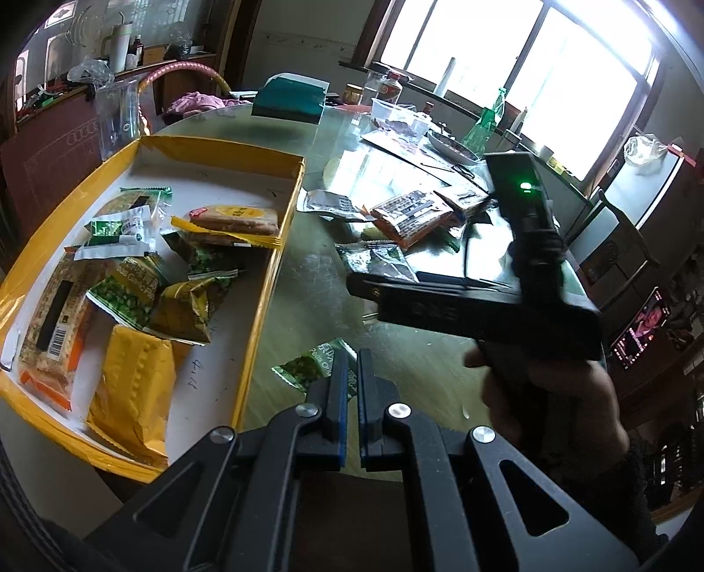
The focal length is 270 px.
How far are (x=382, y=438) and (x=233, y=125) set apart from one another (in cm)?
54.2

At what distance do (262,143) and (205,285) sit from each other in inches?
13.74

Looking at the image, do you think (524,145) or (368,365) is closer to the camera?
(368,365)

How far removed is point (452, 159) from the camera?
0.625 meters

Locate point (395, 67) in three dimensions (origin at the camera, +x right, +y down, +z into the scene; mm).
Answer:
(296, -1416, 1270)

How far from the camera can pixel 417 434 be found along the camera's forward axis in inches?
2.65

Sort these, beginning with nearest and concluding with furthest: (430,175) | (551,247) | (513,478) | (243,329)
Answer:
(513,478), (551,247), (243,329), (430,175)

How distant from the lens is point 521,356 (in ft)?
0.359

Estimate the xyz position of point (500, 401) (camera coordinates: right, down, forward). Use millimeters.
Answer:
(91, 67, 134)

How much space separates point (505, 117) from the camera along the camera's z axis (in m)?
1.182

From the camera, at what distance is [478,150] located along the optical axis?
79.1 centimetres

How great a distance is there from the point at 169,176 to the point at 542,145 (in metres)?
1.882

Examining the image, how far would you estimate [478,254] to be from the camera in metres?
0.389

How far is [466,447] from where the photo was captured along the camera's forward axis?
0.065 meters

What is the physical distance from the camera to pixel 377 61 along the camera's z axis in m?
1.254

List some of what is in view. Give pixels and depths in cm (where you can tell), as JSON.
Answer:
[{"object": "teal box", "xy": [288, 101], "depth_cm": 42.2}, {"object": "yellow tray", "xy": [264, 281]}, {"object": "green pea packet", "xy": [303, 367], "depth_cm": 14.6}]

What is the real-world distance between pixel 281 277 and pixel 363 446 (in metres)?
0.205

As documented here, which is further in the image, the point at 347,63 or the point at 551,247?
the point at 347,63
